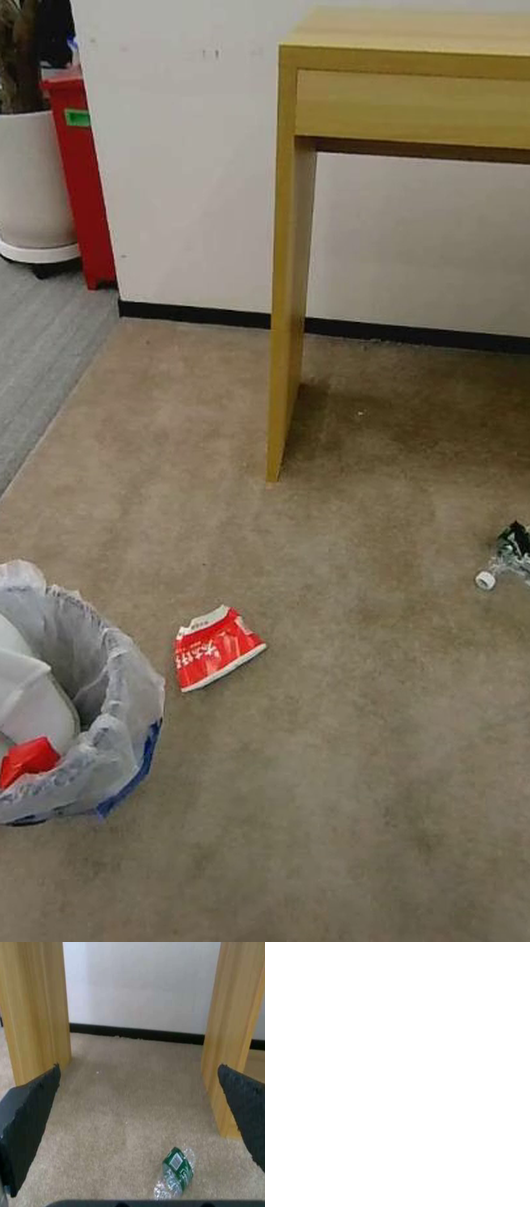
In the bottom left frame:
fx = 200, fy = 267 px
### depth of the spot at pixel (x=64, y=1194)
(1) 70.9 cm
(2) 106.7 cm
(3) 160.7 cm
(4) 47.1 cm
(4)

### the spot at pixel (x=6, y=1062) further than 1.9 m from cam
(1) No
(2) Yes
(1)

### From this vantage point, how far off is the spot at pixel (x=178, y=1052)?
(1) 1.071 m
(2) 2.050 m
(1)

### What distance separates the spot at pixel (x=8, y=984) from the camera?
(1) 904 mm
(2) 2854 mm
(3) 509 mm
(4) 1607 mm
(3)

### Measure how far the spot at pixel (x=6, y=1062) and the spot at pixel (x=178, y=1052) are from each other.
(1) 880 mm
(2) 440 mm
(1)

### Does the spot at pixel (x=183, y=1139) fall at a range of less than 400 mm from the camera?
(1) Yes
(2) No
(2)

